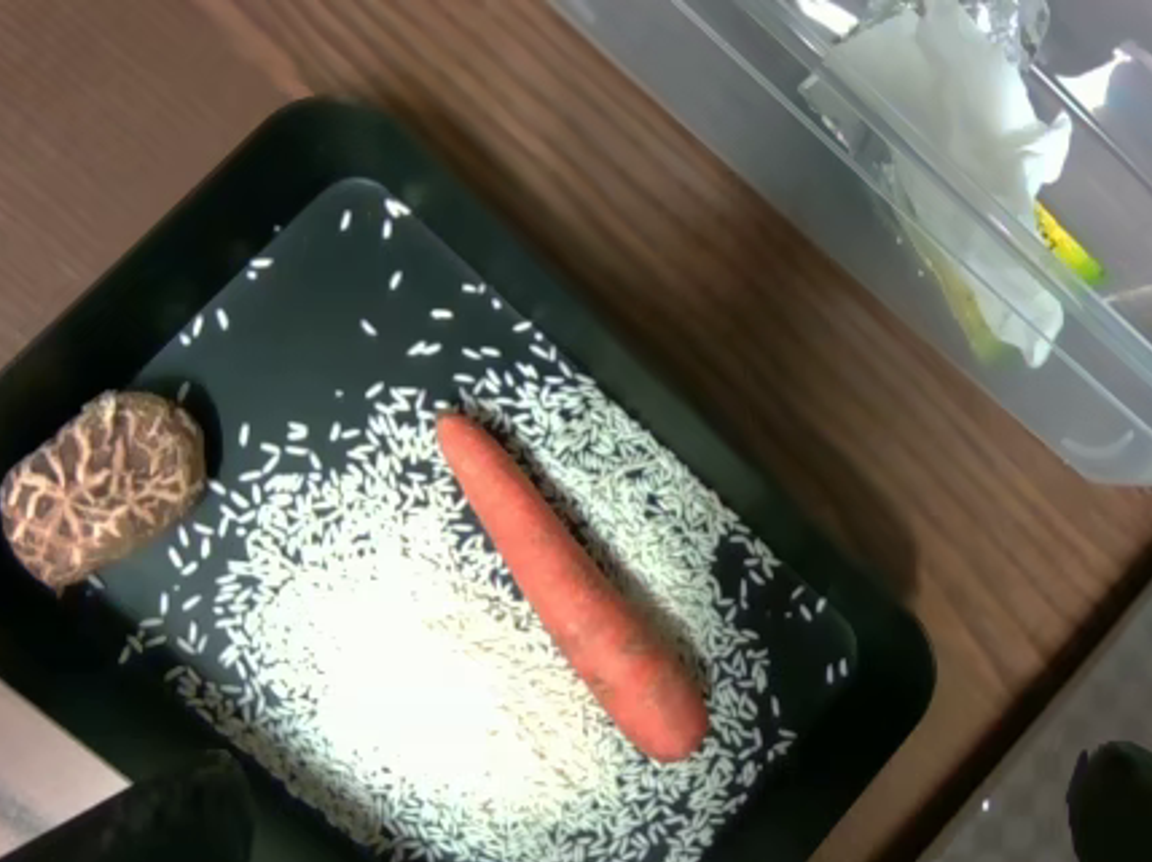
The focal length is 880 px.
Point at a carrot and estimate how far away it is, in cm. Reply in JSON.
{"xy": [624, 661], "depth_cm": 27.7}
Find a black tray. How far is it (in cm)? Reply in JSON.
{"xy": [46, 643], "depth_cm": 26.6}
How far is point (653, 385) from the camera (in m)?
0.291
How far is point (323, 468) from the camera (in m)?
0.287
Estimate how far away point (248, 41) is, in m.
0.285
